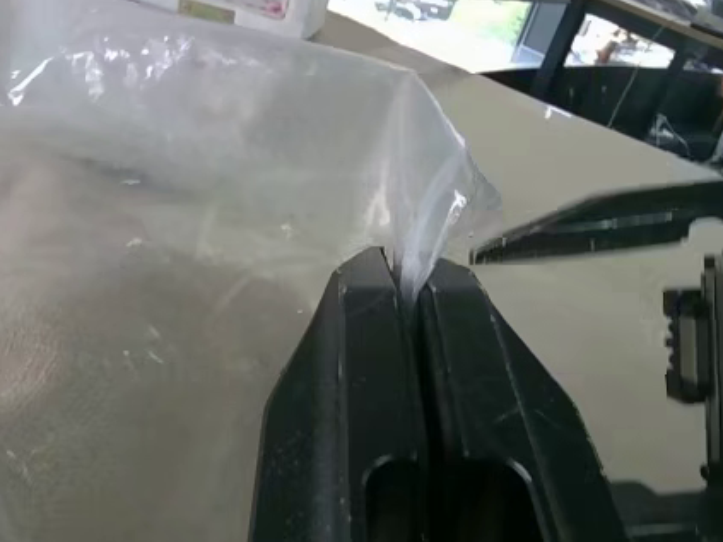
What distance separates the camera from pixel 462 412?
0.064 metres

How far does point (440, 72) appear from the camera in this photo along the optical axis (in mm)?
595

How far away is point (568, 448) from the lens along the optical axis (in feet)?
0.204

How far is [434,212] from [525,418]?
0.030 metres

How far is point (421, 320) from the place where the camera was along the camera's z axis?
76 millimetres

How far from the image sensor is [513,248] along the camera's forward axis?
0.530 ft

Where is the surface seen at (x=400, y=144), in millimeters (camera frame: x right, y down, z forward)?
(6, -21, 111)

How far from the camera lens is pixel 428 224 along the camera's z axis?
0.279 feet

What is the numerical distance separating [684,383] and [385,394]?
0.505ft

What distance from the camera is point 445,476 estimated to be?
62 millimetres

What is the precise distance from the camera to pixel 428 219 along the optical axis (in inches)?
3.37

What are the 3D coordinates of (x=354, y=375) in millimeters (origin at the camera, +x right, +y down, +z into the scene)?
(-1, 10, 67)

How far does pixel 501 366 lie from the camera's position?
6.9 cm

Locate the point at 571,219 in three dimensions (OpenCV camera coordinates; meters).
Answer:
(0.050, -0.012, 0.162)

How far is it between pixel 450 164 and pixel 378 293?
0.95 inches
